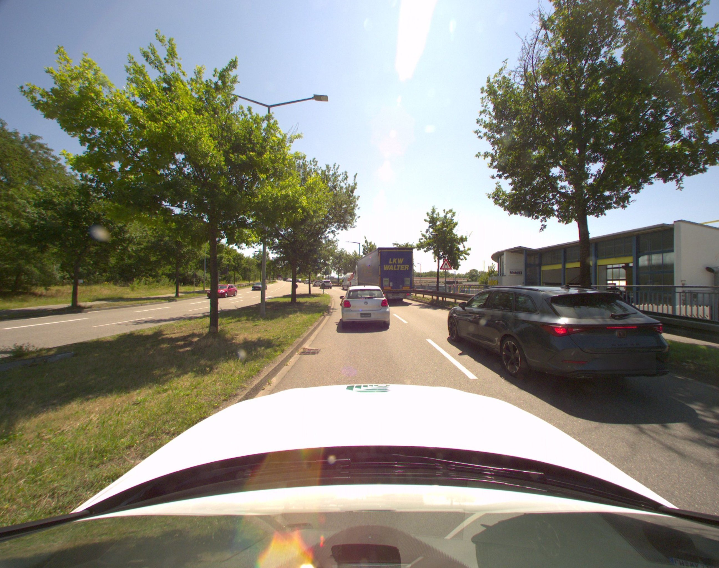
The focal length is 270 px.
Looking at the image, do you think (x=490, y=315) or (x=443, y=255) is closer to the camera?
(x=490, y=315)

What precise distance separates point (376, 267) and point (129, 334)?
1499 centimetres

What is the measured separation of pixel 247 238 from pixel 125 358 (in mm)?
5133

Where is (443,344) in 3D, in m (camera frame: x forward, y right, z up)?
(6.60, 1.94, -1.49)

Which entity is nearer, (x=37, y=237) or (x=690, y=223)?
(x=37, y=237)

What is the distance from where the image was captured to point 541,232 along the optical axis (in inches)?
363

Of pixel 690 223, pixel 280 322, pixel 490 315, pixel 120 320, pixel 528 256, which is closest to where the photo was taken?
pixel 490 315

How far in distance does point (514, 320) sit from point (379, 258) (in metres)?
15.0

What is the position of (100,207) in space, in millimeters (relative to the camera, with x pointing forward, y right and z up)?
(6492, -6363, 1787)

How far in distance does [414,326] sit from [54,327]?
45.3ft

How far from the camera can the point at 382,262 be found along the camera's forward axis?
62.9ft

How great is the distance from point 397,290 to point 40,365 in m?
16.7

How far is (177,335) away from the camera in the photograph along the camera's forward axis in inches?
306

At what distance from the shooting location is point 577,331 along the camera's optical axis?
3.43 metres

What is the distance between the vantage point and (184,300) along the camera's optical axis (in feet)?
89.8

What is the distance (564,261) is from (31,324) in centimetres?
3651

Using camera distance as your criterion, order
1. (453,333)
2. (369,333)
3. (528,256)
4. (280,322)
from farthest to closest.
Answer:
1. (528,256)
2. (280,322)
3. (369,333)
4. (453,333)

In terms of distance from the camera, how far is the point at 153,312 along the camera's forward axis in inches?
647

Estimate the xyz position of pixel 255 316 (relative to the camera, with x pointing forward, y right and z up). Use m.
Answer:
(11.94, -4.85, -1.49)

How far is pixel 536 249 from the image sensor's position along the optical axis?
28.4 metres

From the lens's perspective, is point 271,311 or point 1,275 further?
point 1,275

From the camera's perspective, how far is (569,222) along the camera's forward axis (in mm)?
8843

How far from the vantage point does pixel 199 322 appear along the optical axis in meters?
9.96
